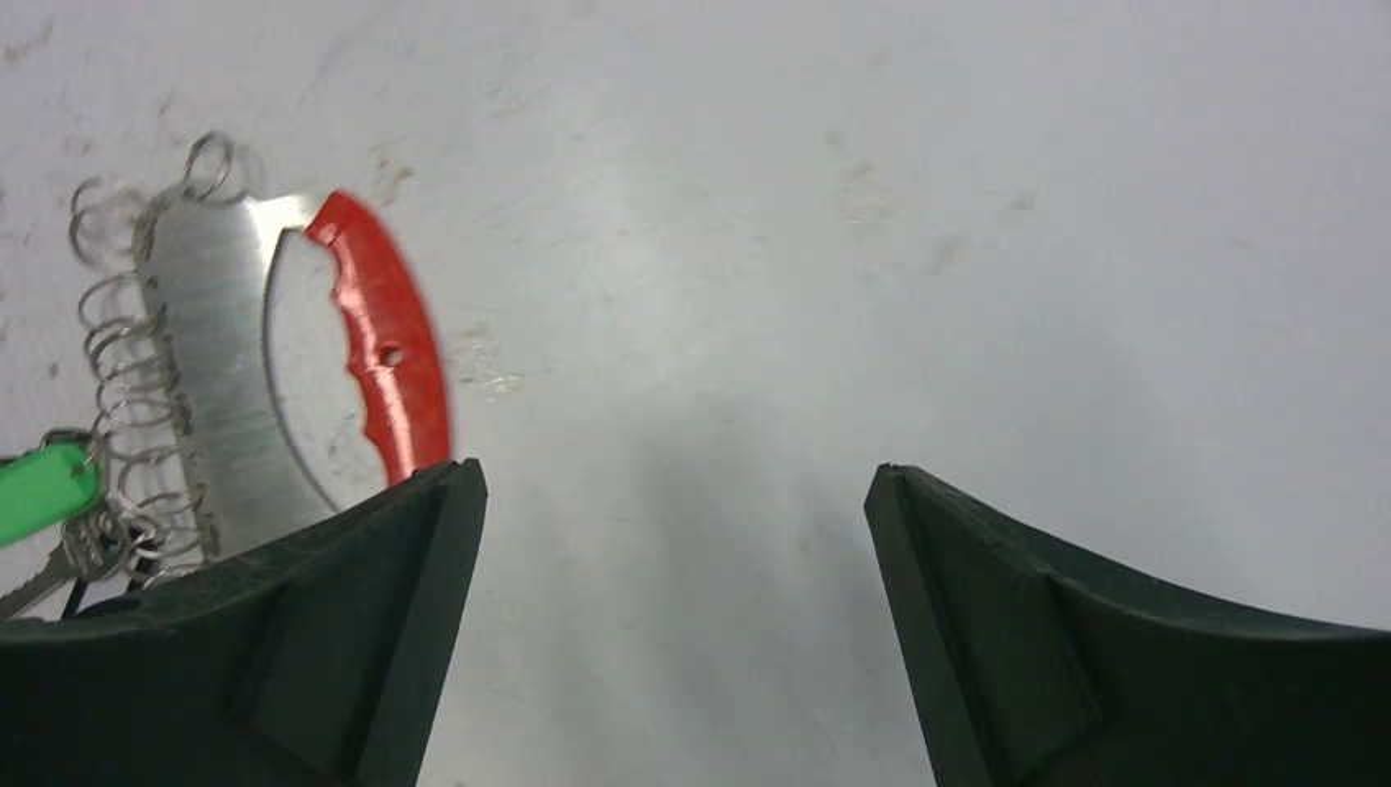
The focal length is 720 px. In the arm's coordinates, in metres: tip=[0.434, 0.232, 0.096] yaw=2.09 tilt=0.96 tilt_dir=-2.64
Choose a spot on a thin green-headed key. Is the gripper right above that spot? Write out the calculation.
Thin green-headed key: at (50, 479)
Where the gripper would land: (674, 470)
Error right in the picture ≈ -0.204 m
Error up in the picture ≈ -0.003 m
Picture right, in the arm's axes = (cos(yaw), sin(yaw)) = (cos(2.09), sin(2.09)) = (-0.496, 0.868)
Picture up, in the arm's axes = (-sin(yaw), cos(yaw)) = (-0.868, -0.496)
Move = error right × picture right + error up × picture up = -0.204 × (-0.496, 0.868) + (-0.003) × (-0.868, -0.496) = (0.104, -0.176) m
New position = tip + move = (0.434, 0.232) + (0.104, -0.176) = (0.538, 0.056) m
Distance to move = √(0.104² + (-0.176)²) = 0.204 m
Lined up (within 0.02 m)? 0.204 ≥ 0.02, so no
